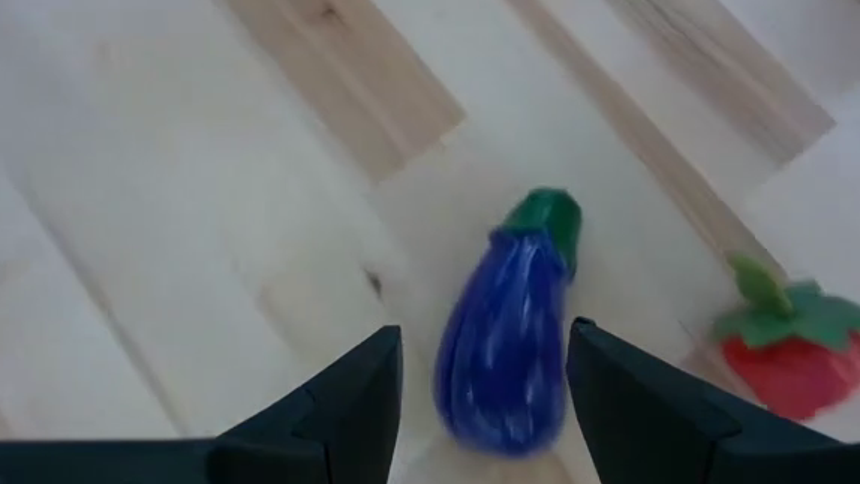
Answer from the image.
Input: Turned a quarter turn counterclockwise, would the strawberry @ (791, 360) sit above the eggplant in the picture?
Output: yes
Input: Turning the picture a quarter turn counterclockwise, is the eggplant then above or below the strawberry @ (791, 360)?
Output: below
